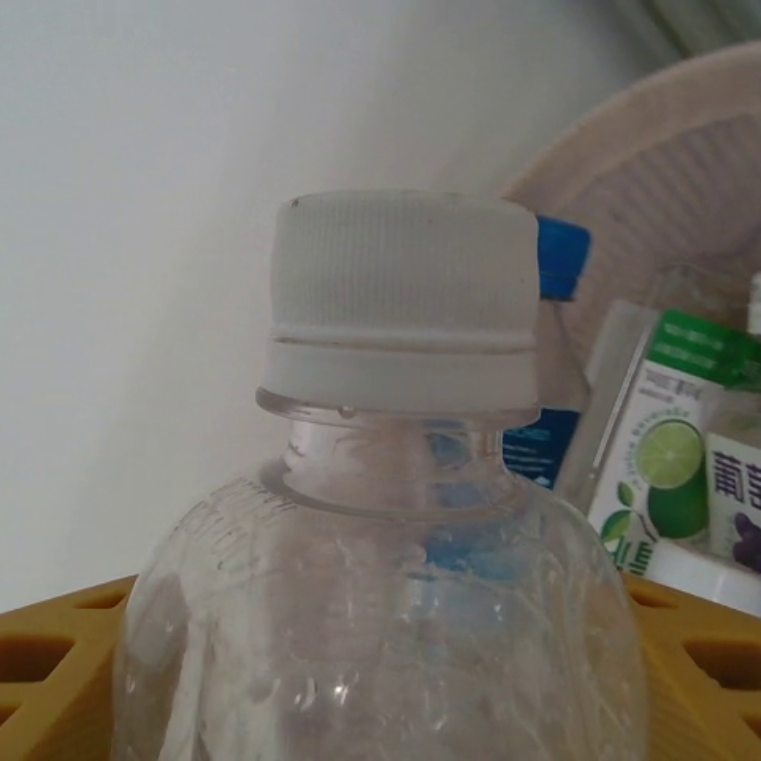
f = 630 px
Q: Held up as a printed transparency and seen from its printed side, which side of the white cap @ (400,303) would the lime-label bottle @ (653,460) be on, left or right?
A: right
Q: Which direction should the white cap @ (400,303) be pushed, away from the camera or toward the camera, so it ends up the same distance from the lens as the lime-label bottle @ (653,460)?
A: away from the camera
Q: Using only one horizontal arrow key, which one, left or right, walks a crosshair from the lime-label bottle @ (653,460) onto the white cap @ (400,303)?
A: left
